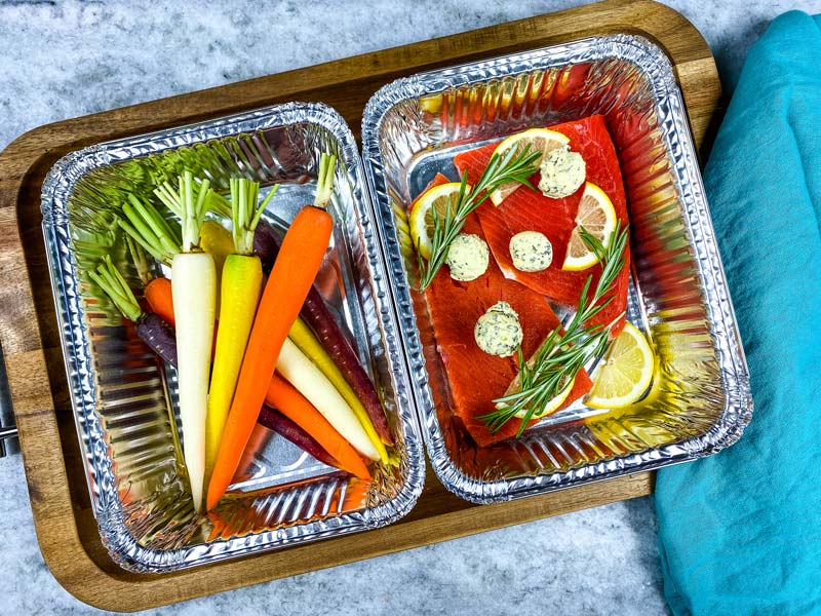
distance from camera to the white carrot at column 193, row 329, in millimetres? 661
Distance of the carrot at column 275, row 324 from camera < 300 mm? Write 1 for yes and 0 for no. 0
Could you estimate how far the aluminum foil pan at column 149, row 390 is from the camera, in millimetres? 716
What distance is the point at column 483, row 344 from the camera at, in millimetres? 674
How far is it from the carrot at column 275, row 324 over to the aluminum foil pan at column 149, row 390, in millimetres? 139
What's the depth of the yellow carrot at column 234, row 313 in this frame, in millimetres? 657
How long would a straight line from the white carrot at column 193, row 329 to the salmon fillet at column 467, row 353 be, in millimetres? 211
